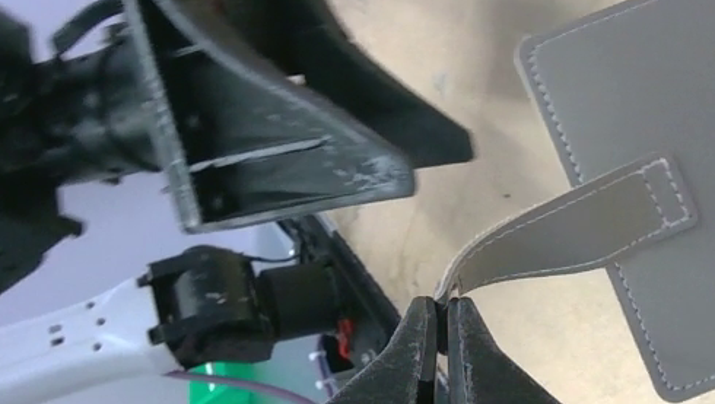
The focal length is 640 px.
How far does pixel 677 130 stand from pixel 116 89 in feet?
0.710

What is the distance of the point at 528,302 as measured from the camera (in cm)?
32.1

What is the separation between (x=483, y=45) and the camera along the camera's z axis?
334mm

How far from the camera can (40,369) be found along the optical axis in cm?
45.8

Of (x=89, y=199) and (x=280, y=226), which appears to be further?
(x=89, y=199)

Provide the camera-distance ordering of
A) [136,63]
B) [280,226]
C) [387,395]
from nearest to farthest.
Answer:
[387,395] < [136,63] < [280,226]

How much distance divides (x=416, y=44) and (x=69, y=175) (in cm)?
20.7

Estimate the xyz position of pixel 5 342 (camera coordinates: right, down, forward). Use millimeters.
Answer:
(-241, 98, 468)

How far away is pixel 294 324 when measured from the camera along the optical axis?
1.703 ft

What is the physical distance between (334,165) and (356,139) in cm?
1.3

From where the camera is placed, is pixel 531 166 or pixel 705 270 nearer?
pixel 705 270

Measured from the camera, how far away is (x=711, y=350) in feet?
0.485

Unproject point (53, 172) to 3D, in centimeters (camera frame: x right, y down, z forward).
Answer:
(-13.9, -1.3, 31.7)

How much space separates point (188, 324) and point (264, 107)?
0.925ft

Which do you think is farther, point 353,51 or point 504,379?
point 353,51

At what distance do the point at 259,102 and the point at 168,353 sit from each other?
298mm

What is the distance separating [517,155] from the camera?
0.316 m

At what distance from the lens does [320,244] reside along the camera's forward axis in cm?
57.6

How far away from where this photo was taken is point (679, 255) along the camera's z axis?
0.154 m

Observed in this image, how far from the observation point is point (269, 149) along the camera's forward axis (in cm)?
22.9

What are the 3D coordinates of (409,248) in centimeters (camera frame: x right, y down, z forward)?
(3.7, 3.3, 44.1)

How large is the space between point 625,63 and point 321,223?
0.450 metres

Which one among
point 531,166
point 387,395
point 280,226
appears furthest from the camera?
point 280,226
